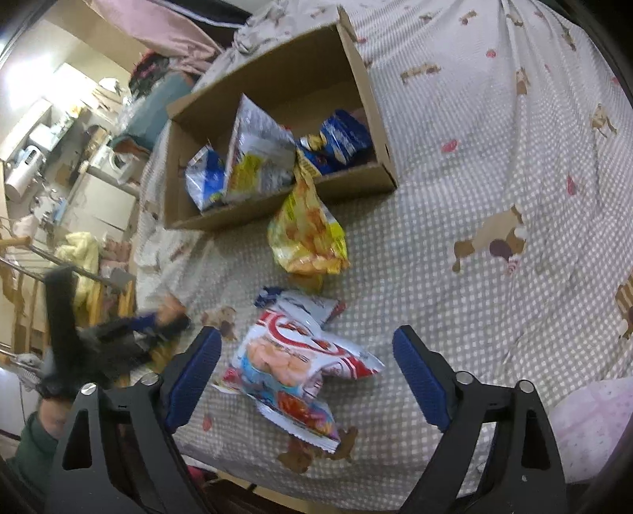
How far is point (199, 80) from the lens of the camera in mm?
662

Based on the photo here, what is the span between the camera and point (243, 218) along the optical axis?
28.4 centimetres

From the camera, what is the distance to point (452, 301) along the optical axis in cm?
16.4

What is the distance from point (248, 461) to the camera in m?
0.18

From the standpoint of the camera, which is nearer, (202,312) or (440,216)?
(440,216)

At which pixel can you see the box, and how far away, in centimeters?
(277, 198), 21.4 centimeters

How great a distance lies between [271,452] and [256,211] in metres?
0.25

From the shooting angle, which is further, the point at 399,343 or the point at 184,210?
the point at 184,210

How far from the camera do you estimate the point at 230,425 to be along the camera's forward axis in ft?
0.70

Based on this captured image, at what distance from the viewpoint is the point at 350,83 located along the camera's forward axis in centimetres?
25.6

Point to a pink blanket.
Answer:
(166, 27)

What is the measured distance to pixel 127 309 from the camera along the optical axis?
1.23m

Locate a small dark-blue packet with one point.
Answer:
[269, 295]

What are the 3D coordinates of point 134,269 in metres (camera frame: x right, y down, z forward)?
(-1.495, 0.062, 1.737)

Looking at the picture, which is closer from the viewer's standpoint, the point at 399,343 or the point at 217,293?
the point at 399,343

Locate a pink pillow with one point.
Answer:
(586, 418)

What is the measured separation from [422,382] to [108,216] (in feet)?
9.44

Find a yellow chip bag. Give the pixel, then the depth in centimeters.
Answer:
[306, 233], 18.9 centimeters

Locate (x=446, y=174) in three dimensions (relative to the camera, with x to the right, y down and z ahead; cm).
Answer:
(13.6, -8.6, 19.9)

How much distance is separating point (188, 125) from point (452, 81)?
1.298 feet

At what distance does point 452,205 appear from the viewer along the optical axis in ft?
0.61

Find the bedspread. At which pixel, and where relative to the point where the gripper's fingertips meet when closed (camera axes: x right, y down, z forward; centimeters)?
(475,178), offset (15.8, -11.6, 5.0)

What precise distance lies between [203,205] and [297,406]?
0.801ft
